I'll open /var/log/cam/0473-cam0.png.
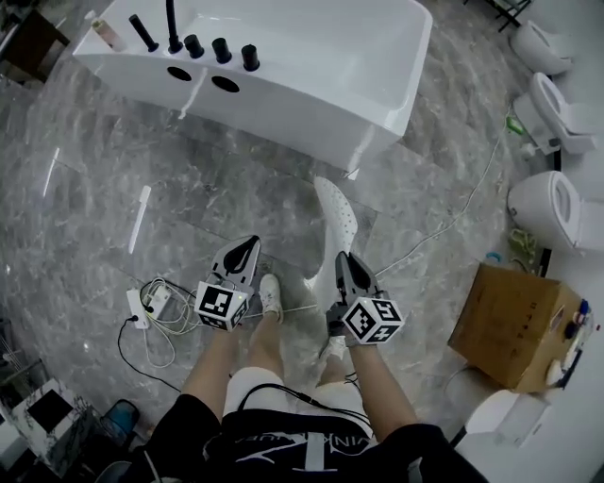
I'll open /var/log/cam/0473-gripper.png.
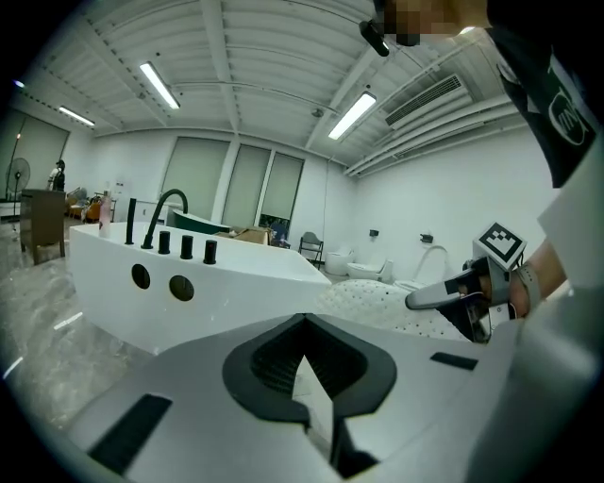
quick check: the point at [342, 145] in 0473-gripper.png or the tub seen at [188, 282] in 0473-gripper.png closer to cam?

tub seen at [188, 282] in 0473-gripper.png

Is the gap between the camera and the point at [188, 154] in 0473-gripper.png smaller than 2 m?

no

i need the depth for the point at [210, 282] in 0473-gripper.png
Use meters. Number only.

0.46

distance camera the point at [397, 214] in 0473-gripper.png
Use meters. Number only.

2.31

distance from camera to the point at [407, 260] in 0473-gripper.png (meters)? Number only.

1.98

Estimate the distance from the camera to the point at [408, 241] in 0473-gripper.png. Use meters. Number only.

2.00

